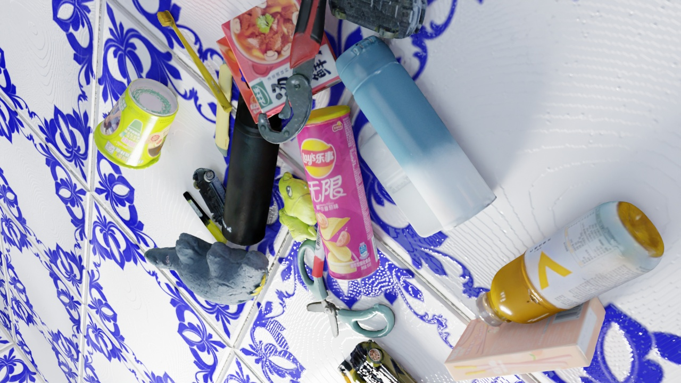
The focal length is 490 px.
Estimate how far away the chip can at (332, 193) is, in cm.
61.0
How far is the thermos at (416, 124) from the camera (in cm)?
51.8
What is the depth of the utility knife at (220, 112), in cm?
71.0
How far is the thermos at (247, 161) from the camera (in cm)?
70.4
